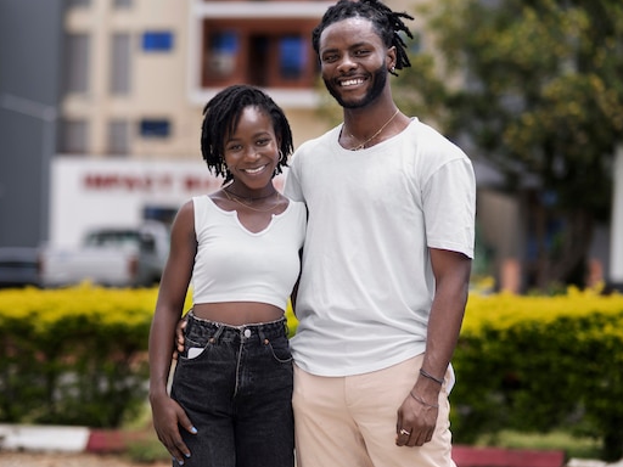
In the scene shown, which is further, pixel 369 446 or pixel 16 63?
pixel 16 63

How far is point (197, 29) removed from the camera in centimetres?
2976

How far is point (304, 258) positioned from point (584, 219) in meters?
18.8

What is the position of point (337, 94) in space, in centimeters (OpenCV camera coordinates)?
(8, -44, 346)

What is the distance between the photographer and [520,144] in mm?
20282

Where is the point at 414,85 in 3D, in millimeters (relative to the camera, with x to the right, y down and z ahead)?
(2054, -2954, 21896)

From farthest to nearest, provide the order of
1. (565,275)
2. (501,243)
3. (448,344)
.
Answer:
(501,243) > (565,275) > (448,344)

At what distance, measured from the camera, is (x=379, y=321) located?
3.34m

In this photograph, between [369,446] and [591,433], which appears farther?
[591,433]

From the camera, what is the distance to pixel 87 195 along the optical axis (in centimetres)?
3072

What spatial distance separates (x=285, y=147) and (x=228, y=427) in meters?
0.97

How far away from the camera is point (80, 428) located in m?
7.69

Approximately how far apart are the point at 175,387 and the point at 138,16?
30.5 meters

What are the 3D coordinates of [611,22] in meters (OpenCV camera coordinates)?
(5.29, -3.73, 19.42)

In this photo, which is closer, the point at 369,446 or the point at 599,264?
the point at 369,446

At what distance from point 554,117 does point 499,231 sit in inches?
460

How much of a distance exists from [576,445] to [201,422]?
4.70m

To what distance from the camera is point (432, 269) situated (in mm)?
3365

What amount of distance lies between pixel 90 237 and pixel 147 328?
18.4 m

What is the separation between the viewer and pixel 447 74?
22005mm

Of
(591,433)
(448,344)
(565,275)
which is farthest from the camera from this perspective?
(565,275)

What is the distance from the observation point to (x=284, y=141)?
3731 mm

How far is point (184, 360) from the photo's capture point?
3.42 m
